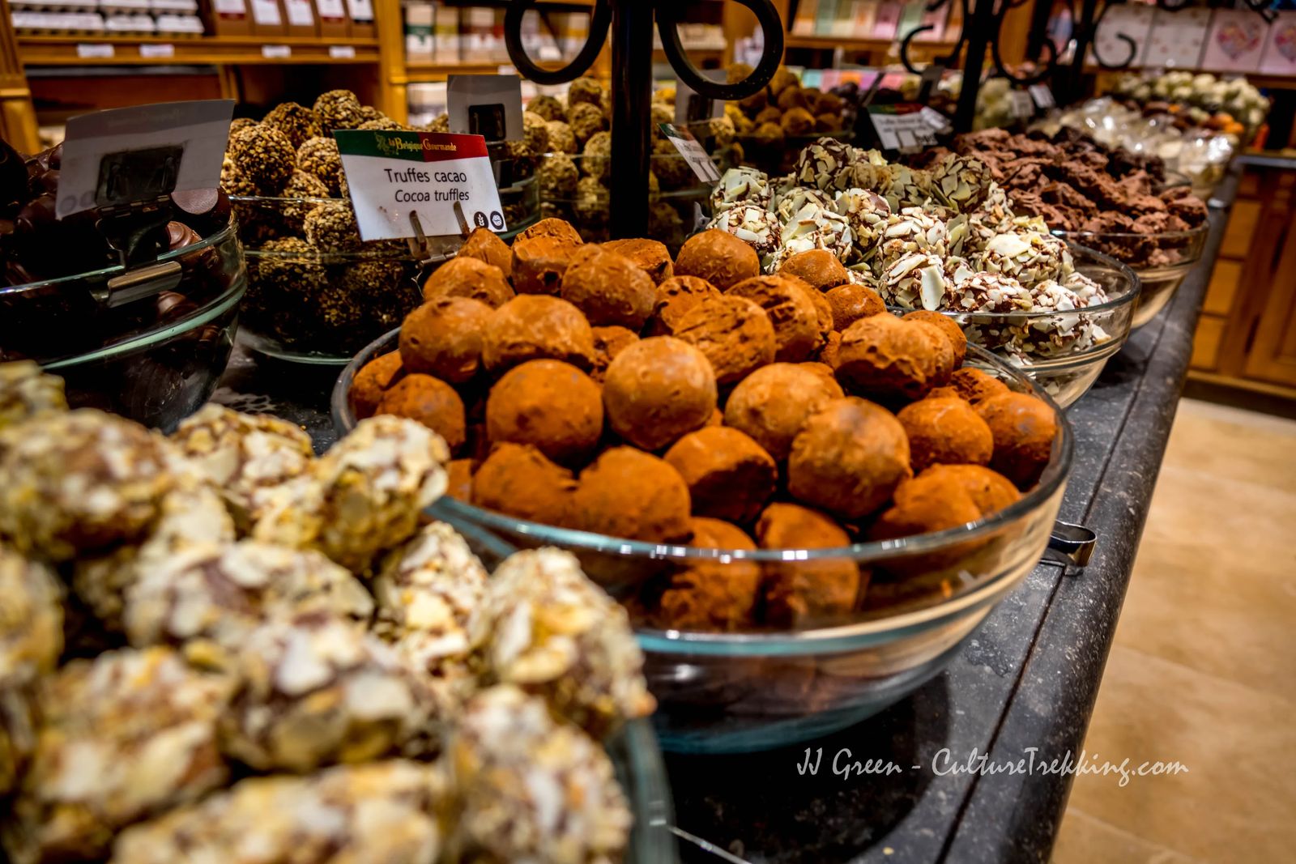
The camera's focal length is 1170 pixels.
Operator: Do you know how wide the chocolate truffle near 805,576 is, in mm? Just the number.
Robot: 29
Operator: Bigger in real life: the chocolate truffle near 805,576 or the large glass bowl near 824,653?
Robot: large glass bowl
Operator: how long is the pile of cocoa truffles near 703,410
[mm] Just the number.
Robot: 267
Operator: Where along the depth axis is the small white card near 419,183, counting from the camera, in mm? Just the number.
Robot: 625
Operator: Along whichever side is longest, how long is the small white card near 419,183, in mm? Just the number.
Robot: 84
Operator: What's the range from the camera to the price tag near 142,153, in mm? Just the number.
Robot: 534
